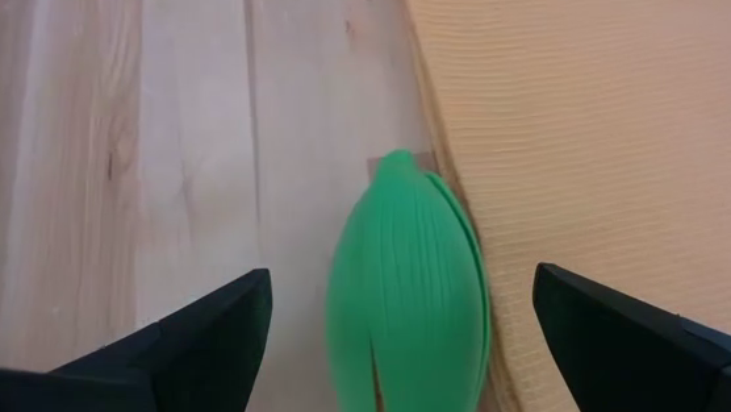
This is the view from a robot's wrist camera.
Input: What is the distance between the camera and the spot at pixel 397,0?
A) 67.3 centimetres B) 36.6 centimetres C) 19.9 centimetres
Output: C
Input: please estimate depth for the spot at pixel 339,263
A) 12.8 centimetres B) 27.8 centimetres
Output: A
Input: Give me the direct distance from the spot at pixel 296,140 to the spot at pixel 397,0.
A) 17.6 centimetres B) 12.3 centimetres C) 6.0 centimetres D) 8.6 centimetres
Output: D
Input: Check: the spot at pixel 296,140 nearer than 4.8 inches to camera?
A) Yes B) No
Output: B
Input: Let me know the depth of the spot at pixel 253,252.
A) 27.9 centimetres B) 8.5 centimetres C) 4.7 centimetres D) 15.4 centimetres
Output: D
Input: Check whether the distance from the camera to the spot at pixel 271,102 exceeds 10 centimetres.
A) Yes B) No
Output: A
